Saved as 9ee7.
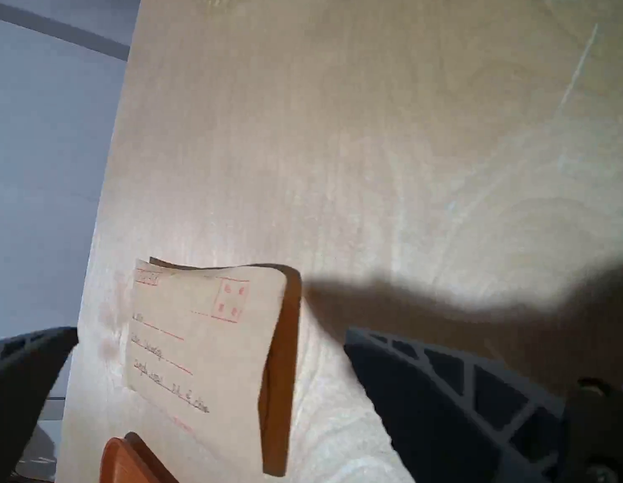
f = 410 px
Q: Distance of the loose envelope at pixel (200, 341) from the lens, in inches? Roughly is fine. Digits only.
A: 8
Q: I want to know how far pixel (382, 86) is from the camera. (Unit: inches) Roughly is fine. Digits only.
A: 7
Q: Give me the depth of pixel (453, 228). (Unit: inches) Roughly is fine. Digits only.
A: 5
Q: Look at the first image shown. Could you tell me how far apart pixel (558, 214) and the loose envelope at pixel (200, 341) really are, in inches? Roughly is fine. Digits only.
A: 6
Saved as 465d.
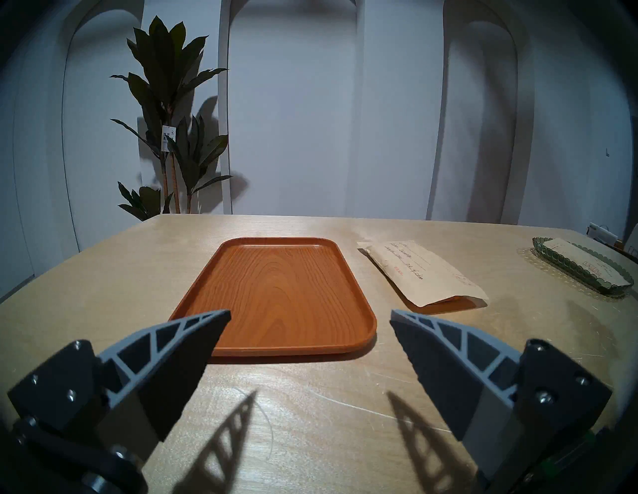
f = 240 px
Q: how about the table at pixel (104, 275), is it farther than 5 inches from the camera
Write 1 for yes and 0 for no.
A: 1
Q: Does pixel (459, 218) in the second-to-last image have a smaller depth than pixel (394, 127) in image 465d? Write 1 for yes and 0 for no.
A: 1
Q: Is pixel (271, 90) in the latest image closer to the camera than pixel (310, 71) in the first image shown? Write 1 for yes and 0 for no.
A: 0
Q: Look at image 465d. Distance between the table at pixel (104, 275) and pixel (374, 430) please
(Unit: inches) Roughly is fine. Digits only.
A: 13
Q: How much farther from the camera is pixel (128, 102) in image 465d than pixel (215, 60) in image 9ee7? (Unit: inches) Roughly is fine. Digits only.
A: 42
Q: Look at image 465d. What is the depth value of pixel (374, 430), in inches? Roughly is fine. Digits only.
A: 5
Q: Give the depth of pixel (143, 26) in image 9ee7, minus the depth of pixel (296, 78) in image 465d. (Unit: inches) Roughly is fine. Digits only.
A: -39
